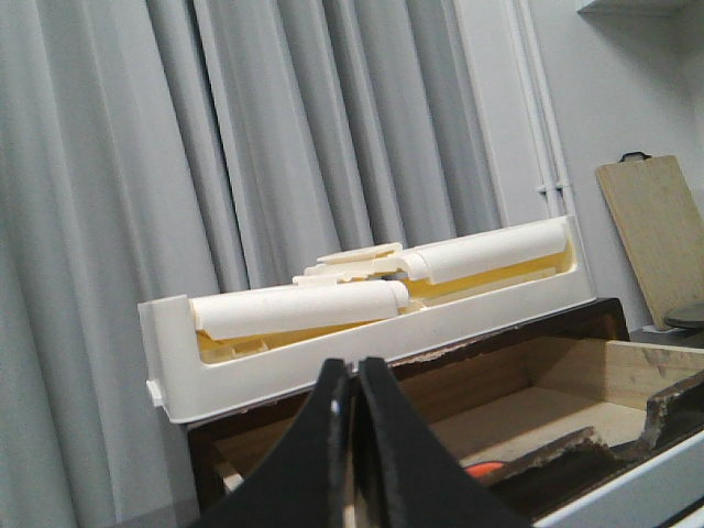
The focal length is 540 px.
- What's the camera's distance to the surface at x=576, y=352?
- about 17.9 inches
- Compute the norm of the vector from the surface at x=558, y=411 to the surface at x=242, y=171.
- about 23.0 inches
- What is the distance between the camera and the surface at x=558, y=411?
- about 17.1 inches
